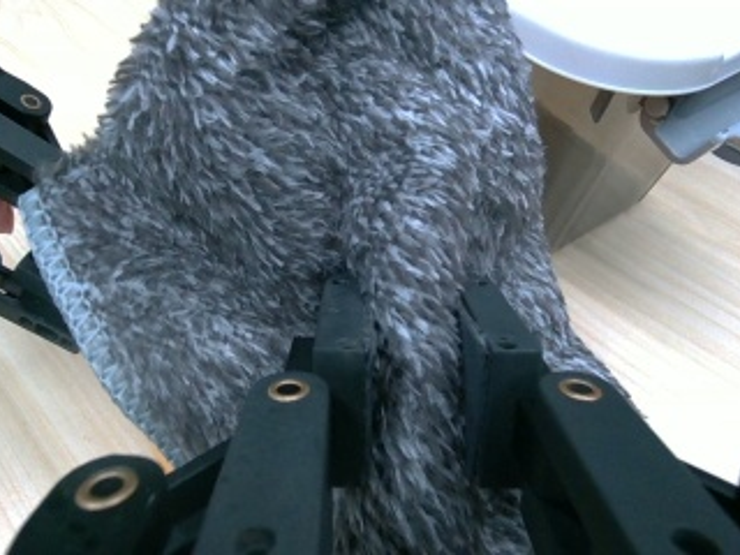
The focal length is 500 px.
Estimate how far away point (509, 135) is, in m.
0.096
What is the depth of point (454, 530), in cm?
7.4
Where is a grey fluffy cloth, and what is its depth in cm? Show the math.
Pixel: (336, 174)
Edge pixels: (45, 277), (553, 277)
Span in pixels = 553 - 45 = 508 px
True span ≈ 10.1 cm
Depth = focal length × true span / span in pixels = 500 × 10.1 / 508 = 9.9 cm
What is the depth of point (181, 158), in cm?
9.5
